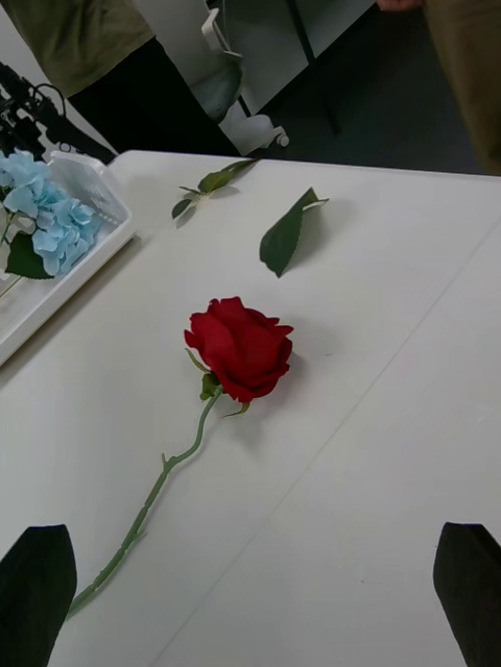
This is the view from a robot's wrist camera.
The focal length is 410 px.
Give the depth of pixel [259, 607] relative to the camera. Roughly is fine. approximately 25 centimeters
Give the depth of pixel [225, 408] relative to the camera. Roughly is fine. approximately 35 centimeters
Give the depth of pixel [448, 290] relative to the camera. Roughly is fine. approximately 32 centimeters
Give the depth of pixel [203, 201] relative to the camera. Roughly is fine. approximately 61 centimeters
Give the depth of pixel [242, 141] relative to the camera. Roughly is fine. approximately 229 centimeters
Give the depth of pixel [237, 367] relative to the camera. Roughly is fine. approximately 31 centimeters
